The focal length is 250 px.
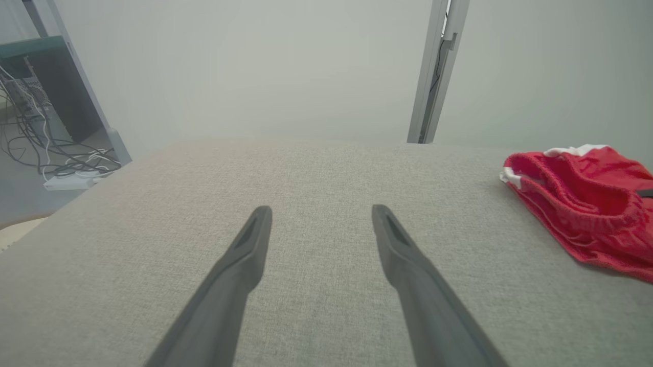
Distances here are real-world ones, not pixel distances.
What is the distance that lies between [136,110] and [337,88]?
63.5 centimetres

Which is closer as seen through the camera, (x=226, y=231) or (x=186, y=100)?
(x=226, y=231)

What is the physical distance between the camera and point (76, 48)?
0.686 m

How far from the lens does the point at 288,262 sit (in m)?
0.197

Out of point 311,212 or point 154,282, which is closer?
point 154,282

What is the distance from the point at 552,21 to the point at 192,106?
0.894 metres

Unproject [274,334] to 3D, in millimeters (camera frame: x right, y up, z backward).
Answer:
(-33, -95, -154)

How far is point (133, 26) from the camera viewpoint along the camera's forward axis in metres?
0.633

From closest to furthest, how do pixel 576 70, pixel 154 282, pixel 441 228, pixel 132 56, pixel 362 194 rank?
pixel 154 282 → pixel 441 228 → pixel 362 194 → pixel 576 70 → pixel 132 56

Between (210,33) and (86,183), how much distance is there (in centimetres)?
86.4

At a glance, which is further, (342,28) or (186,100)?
(186,100)

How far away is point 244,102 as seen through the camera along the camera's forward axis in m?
0.702

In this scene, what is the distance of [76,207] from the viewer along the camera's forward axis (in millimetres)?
279

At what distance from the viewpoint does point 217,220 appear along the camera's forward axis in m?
0.243

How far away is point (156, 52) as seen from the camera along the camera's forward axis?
2.172 ft

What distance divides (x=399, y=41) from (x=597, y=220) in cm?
52.4

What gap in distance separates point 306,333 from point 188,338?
12.0 cm

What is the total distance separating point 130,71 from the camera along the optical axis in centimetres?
70.4

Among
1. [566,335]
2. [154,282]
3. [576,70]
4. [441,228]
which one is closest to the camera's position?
[566,335]

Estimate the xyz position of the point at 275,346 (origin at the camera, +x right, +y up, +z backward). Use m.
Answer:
(-0.031, -0.100, -0.148)

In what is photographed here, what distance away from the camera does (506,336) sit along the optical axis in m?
0.149

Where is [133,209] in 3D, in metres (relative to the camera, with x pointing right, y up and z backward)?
(-0.209, -0.028, -0.266)

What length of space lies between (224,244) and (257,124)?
0.574 metres
